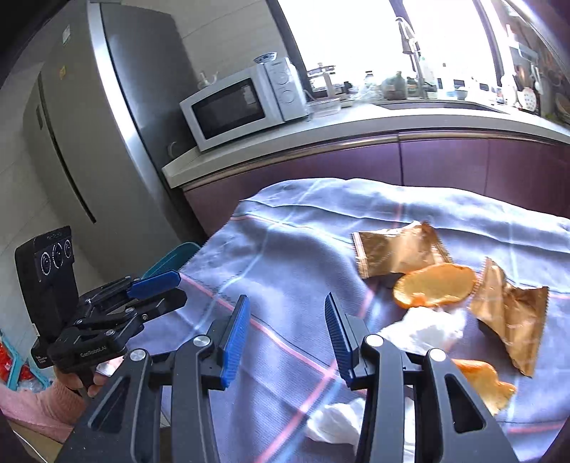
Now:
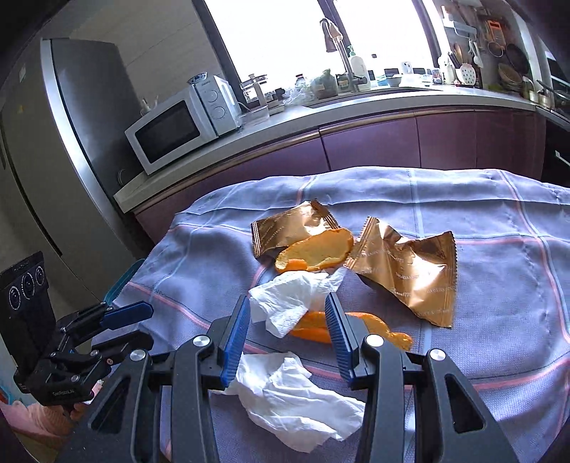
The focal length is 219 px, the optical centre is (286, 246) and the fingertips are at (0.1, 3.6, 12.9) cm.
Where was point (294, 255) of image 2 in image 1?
[409, 285]
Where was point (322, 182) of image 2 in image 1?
[422, 199]
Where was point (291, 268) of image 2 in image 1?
[416, 304]
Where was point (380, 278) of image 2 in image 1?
[497, 327]
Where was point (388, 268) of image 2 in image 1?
[502, 317]
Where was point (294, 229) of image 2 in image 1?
[408, 253]
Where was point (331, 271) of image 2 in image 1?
[449, 310]
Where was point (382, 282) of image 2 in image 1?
[498, 331]
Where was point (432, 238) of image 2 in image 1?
[533, 290]
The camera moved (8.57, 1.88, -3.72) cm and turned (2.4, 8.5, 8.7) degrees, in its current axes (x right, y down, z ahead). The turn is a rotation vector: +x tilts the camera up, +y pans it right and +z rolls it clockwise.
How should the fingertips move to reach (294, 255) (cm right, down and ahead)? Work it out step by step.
Match in image 1: (409, 285)
Lens distortion: too large to triangulate
Depth by eye ≈ 22.5 cm
Right of the camera = (x − centre x) × depth ÷ focal length = (294 − 286) × 22.5 ÷ 219 = 0.8 cm
Down from the camera = (y − centre y) × depth ÷ focal length = (255 − 246) × 22.5 ÷ 219 = 0.9 cm
From the fingertips = (right, down, depth) − fingertips = (0.8, 0.9, 22.5) − (0.1, 3.6, 12.9) = (0.7, -2.7, 9.6) cm
Between the fingers? no
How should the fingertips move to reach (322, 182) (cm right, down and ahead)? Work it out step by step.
Match in image 1: (422, 199)
Lens distortion: too large to triangulate
Depth by eye ≈ 33.2 cm
Right of the camera ≈ 5.7 cm
Down from the camera ≈ -10.2 cm
From the fingertips = (right, down, depth) − fingertips = (5.7, -10.2, 33.2) − (0.1, 3.6, 12.9) = (5.6, -13.8, 20.3) cm
Between the fingers? no
